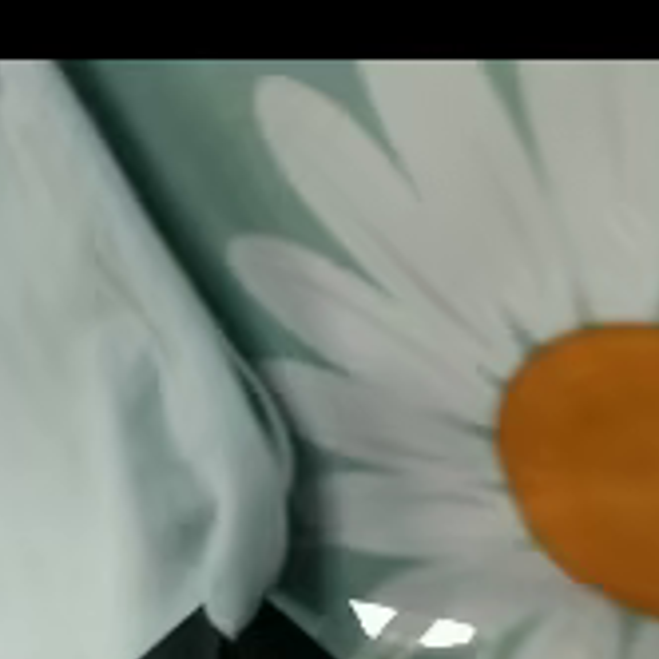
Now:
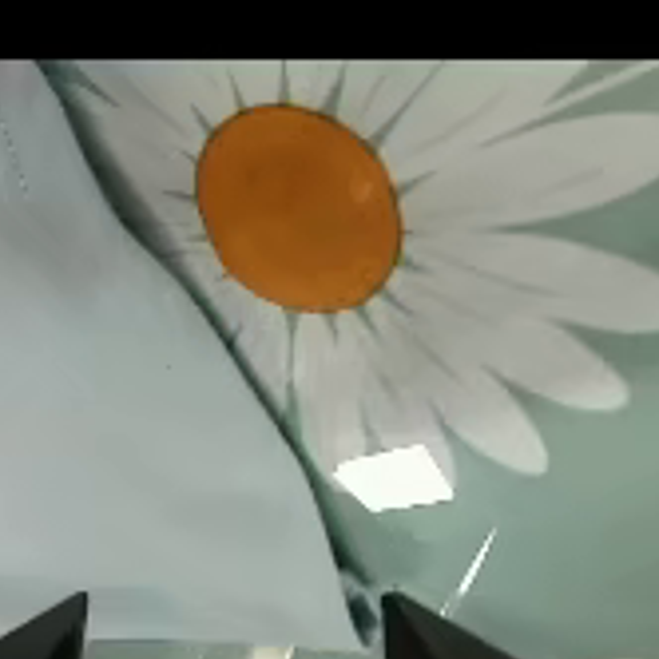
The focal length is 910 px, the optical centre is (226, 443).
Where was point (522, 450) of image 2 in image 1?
out of view
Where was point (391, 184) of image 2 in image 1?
out of view
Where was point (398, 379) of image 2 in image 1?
out of view
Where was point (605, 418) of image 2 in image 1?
out of view
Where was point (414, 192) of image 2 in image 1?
out of view
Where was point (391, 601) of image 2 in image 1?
on the gripper
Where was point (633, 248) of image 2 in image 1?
out of view
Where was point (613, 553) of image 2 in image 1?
out of view
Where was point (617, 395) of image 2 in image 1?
out of view
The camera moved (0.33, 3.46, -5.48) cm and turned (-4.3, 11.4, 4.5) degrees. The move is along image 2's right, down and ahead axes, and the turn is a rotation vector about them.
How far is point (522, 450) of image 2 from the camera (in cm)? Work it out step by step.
In image 1: out of view, so can't triangulate
Depth by eye ≈ 16.5 cm
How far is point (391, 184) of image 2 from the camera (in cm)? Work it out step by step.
In image 1: out of view, so can't triangulate
Depth by eye ≈ 14.5 cm
